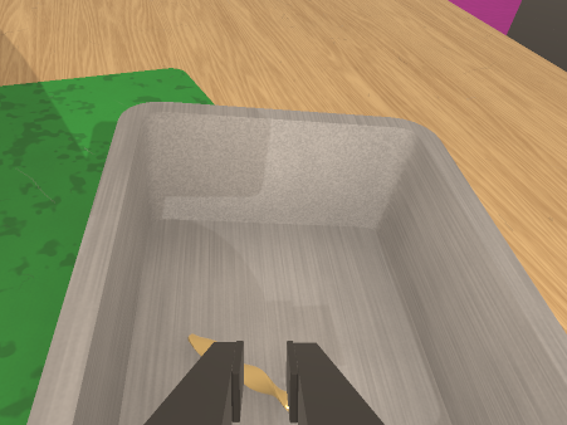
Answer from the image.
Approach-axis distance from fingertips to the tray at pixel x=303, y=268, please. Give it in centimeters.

About 5.3 cm.

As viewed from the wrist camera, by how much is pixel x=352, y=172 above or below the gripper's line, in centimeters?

4.9 cm up.

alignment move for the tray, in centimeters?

1.4 cm right, 1.4 cm up.

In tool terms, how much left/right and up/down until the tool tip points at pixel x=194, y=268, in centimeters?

2.5 cm left, 1.5 cm up.

